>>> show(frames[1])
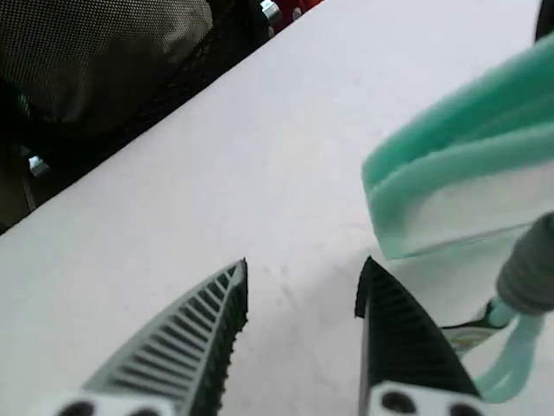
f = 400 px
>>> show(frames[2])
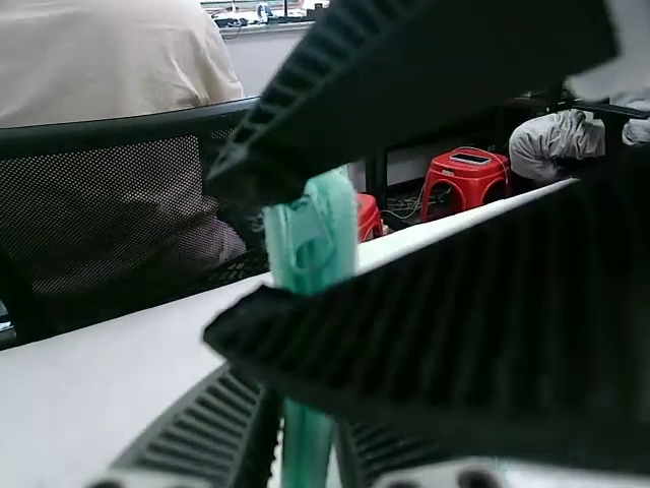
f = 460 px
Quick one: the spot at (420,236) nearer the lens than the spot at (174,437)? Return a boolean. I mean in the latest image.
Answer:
False
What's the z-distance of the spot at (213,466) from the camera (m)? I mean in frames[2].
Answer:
The camera is 0.081 meters from the spot at (213,466).
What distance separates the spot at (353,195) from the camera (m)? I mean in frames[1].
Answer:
That's 0.283 meters.
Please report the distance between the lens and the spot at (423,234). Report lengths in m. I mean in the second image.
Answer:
Looks like 0.413 meters.
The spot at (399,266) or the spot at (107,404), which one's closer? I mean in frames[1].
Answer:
The spot at (107,404) is the nearer one.
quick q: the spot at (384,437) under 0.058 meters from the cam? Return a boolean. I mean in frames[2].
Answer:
False
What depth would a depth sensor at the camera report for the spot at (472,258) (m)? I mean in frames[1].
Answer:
About 0.245 meters from the camera.
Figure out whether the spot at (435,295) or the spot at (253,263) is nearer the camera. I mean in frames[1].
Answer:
The spot at (435,295) is nearer the lens.
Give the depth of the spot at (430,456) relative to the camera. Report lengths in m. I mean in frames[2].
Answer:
Depth: 0.079 meters.
